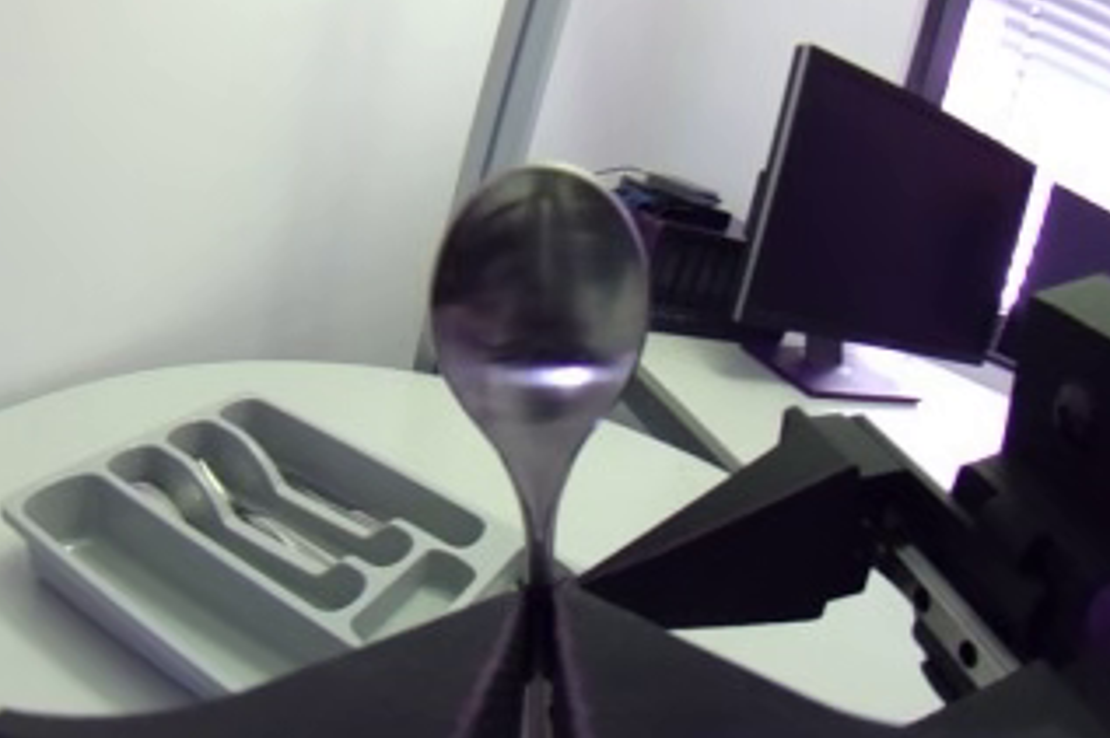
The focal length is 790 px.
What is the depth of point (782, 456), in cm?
18.9
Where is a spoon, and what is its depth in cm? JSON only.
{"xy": [537, 271], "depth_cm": 9.7}
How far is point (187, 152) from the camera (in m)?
0.763
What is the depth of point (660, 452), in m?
0.941
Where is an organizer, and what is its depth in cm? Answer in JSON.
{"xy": [243, 578], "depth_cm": 47.4}
